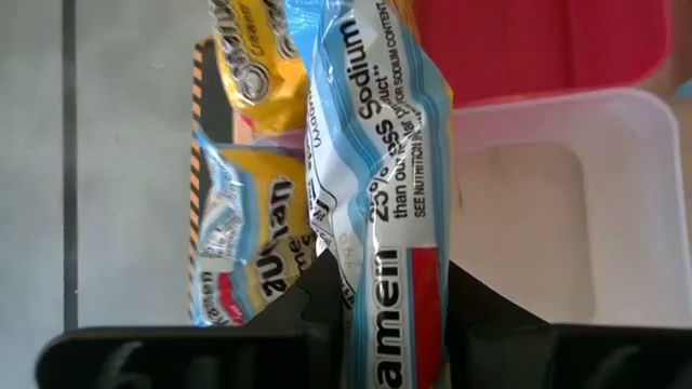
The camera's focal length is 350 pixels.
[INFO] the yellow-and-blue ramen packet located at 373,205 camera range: 6.5 cm.
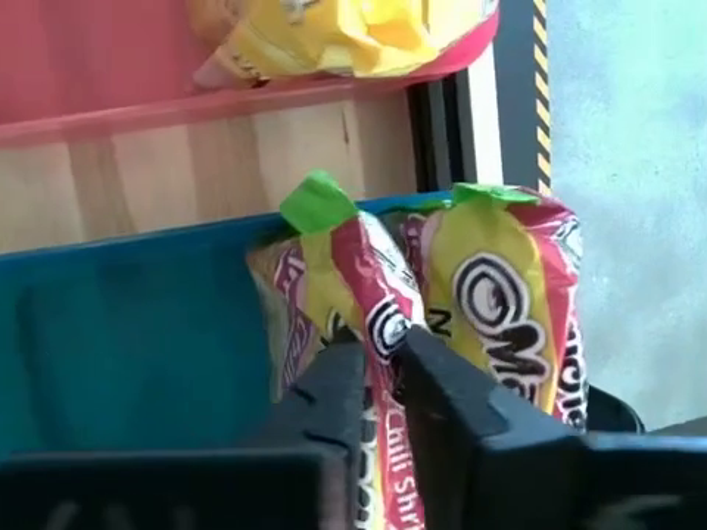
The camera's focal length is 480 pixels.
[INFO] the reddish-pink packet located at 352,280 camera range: 11.0 cm.
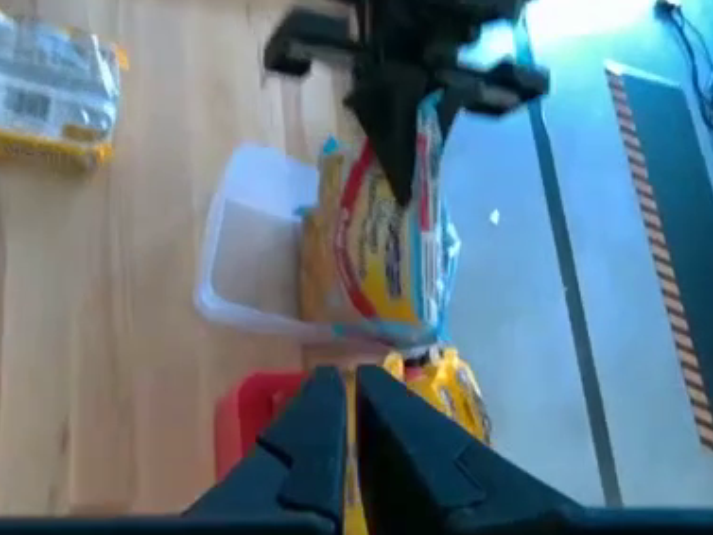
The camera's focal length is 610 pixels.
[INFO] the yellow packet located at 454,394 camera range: 44.0 cm.
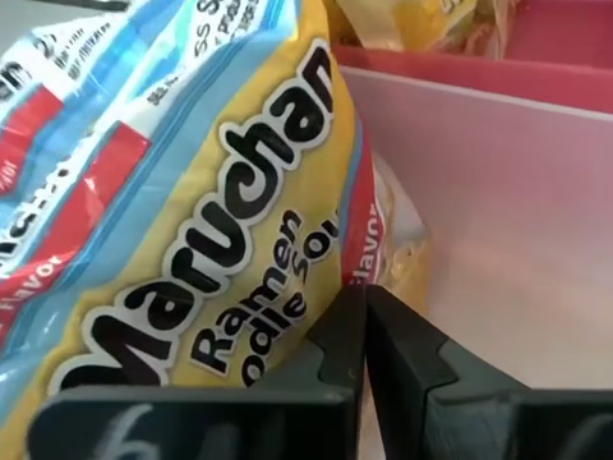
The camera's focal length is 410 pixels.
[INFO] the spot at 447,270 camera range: 14.9 cm.
